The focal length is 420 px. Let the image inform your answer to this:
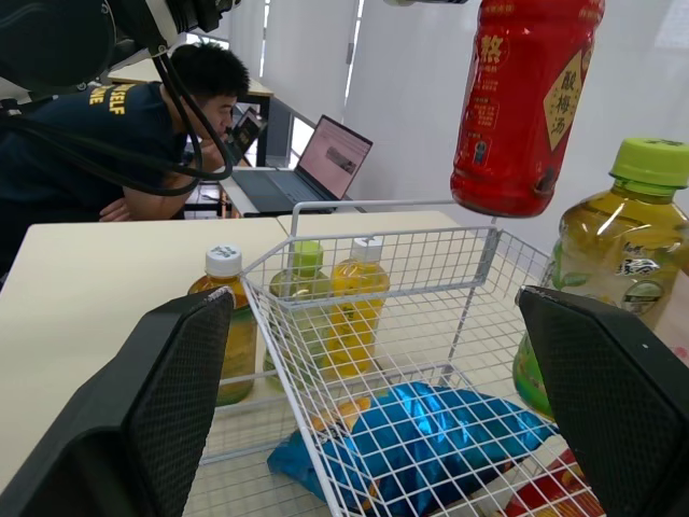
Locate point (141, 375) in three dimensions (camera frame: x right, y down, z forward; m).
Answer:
(-0.030, 0.017, 0.061)

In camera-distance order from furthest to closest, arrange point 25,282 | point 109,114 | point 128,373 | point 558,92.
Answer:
point 109,114, point 25,282, point 558,92, point 128,373

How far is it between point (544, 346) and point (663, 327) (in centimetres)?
12.7

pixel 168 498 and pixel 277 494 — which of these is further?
pixel 277 494

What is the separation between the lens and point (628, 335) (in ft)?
0.23

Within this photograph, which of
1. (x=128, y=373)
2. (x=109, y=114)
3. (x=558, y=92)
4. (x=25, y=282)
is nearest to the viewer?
(x=128, y=373)

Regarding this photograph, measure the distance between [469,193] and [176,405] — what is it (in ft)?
0.57

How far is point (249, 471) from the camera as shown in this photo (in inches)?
13.74

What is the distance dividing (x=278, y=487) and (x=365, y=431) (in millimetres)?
137

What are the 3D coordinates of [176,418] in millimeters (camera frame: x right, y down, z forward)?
(-27, 25, 67)

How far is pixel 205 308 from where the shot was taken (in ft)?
0.27

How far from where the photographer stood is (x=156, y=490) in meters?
0.06

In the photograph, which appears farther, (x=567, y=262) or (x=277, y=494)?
(x=277, y=494)

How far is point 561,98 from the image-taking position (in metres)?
0.18

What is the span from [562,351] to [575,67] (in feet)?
0.48

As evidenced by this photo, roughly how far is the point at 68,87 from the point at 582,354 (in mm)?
267

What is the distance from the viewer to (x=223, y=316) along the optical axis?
92 mm

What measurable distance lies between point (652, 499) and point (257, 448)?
355 millimetres

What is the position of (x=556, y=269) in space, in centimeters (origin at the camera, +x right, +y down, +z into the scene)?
(10.8, 0.5, 21.6)

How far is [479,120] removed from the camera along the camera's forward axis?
19.7cm

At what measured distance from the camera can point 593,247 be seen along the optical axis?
0.20 metres

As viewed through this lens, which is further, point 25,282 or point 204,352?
point 25,282

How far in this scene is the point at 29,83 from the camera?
0.718 ft
